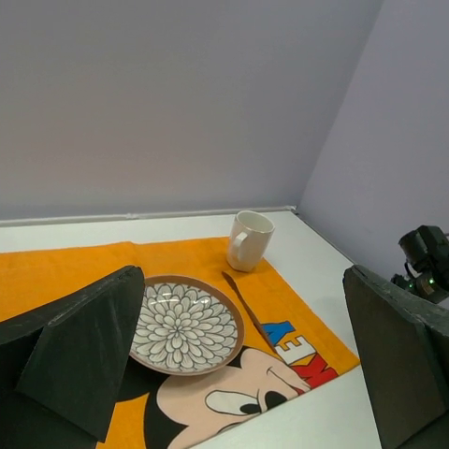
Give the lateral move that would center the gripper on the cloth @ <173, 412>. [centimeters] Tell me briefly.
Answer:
10.2 centimeters left, more or less.
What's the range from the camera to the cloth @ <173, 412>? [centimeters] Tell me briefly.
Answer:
About 46.6 centimeters.
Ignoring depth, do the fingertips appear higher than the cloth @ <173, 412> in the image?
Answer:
Yes.
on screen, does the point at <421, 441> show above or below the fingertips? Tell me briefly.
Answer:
In the image, the point at <421, 441> is below the fingertips.
